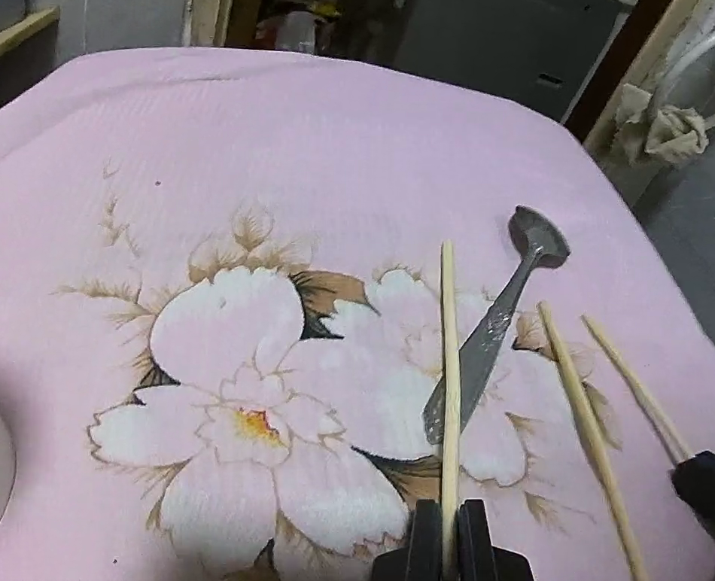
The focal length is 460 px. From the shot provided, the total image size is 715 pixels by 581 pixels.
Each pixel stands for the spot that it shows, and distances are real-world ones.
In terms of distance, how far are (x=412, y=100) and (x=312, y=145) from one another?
0.388ft

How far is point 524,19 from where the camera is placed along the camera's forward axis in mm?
889

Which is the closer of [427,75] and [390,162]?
[390,162]

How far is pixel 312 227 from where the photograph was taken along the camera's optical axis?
193mm

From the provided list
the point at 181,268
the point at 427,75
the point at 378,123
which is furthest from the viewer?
the point at 427,75

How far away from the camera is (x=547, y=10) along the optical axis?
873mm

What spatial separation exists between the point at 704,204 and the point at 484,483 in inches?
30.84

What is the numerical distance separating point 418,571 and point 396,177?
19.5 cm

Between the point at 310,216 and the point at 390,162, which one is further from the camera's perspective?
the point at 390,162

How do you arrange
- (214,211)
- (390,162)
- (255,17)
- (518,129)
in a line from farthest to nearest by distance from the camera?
1. (255,17)
2. (518,129)
3. (390,162)
4. (214,211)

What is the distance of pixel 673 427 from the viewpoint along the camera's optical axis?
0.161 metres

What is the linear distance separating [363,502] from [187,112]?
0.221 metres

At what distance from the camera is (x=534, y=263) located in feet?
0.701

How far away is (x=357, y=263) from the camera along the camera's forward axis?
0.183m

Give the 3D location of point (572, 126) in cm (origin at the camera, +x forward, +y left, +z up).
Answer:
(83.0, -40.8, 35.3)

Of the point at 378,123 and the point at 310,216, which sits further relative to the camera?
the point at 378,123

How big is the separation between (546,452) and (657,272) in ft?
0.605

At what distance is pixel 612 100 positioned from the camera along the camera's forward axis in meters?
0.709

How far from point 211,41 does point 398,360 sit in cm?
63.1

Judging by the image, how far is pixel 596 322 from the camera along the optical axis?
0.653 ft

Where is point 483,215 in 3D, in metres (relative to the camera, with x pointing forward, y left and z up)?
(0.234, -0.064, 0.040)

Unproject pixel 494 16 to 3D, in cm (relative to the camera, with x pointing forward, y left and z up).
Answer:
(88.1, -26.2, 63.6)

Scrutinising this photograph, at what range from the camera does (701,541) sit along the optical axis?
0.121 m
